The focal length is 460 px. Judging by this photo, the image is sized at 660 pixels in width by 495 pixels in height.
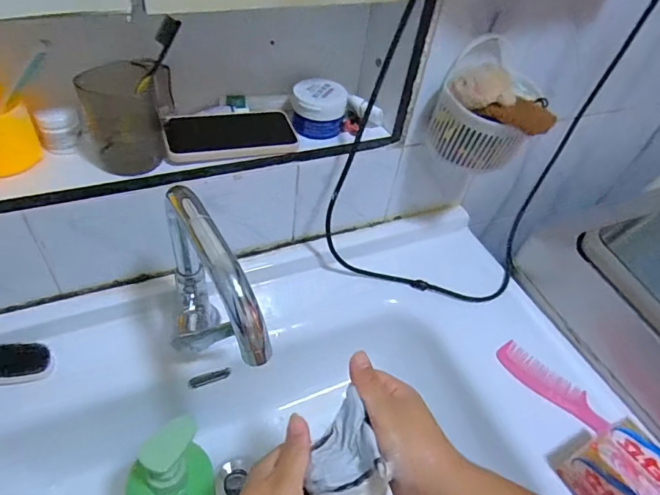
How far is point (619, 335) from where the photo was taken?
0.56 meters

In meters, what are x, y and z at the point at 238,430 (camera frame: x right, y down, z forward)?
(-0.119, 0.238, 0.587)

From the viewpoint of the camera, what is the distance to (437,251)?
67.9 cm

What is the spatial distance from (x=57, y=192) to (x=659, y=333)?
0.67 meters

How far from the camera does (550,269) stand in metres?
0.63

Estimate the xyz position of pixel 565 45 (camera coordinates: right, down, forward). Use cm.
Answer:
(30.8, -26.4, 60.6)

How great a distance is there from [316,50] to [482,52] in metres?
0.21

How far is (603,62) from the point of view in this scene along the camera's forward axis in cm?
62.9

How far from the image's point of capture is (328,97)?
0.55m

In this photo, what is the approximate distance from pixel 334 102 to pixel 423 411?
1.217ft

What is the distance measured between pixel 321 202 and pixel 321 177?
0.04 m

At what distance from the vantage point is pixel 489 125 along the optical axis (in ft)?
1.69

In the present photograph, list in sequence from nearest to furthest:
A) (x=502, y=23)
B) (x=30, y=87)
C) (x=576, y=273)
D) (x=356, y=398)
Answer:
(x=356, y=398) → (x=30, y=87) → (x=502, y=23) → (x=576, y=273)

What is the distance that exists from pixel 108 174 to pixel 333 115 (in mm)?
268

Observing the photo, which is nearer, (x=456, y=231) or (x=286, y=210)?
(x=286, y=210)

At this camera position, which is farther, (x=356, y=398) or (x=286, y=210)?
(x=286, y=210)

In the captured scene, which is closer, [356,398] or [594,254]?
[356,398]

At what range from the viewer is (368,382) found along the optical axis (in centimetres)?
35.5

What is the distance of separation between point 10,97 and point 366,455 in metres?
0.47

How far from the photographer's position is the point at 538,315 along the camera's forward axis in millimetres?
639

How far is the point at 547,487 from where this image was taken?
0.49 metres

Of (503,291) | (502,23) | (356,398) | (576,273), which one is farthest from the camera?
(503,291)

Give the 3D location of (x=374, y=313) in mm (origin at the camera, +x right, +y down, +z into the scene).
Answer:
(62, 93, 640)
